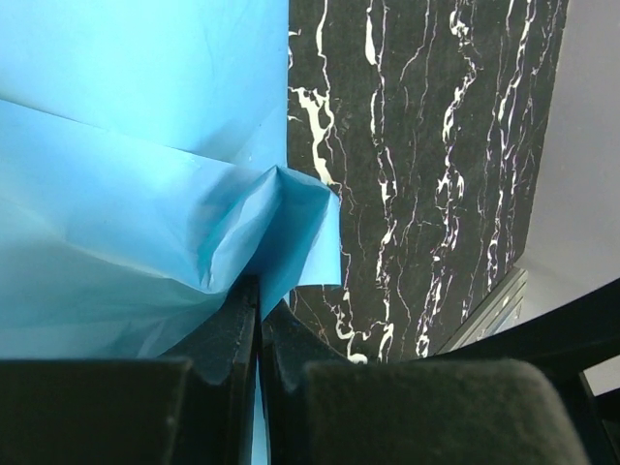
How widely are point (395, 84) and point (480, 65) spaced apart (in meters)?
0.123

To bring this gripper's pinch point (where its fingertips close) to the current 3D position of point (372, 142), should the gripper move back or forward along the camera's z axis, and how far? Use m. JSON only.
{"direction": "forward", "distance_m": 0.130}

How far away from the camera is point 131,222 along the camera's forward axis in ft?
0.408

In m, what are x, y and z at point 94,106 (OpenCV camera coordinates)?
(-0.067, -0.040, 0.124)

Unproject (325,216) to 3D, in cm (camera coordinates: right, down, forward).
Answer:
(0.4, -0.4, 11.0)

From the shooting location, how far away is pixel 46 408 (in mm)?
29

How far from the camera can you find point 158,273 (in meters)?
0.127

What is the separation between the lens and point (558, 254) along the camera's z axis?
60.2 centimetres

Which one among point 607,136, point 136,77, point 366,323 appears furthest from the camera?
point 607,136

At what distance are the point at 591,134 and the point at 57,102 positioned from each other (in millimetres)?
561

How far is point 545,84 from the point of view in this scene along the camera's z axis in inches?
19.38

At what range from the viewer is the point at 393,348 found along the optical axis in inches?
15.60

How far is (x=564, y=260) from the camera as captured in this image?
0.601 metres

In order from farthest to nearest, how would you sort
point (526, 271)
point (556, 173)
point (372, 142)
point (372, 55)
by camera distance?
point (526, 271)
point (556, 173)
point (372, 142)
point (372, 55)

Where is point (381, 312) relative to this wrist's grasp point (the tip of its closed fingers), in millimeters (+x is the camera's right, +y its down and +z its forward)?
(77, 47, 207)

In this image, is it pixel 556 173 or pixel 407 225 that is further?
pixel 556 173

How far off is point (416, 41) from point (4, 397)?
30.2 centimetres

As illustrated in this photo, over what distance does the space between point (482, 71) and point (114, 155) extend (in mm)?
337

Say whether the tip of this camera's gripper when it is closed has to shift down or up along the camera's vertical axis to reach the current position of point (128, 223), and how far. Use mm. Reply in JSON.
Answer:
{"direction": "up", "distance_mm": 22}

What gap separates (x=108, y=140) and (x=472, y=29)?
0.308m

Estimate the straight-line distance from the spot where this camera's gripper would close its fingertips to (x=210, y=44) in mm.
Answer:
90

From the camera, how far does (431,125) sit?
0.329 metres

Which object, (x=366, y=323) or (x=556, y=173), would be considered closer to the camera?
(x=366, y=323)

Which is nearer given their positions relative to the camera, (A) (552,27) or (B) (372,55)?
(B) (372,55)

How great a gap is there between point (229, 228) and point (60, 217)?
0.175 ft

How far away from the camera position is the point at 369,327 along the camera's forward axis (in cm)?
34.9

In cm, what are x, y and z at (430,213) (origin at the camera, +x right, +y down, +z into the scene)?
(10.1, -1.6, 37.0)
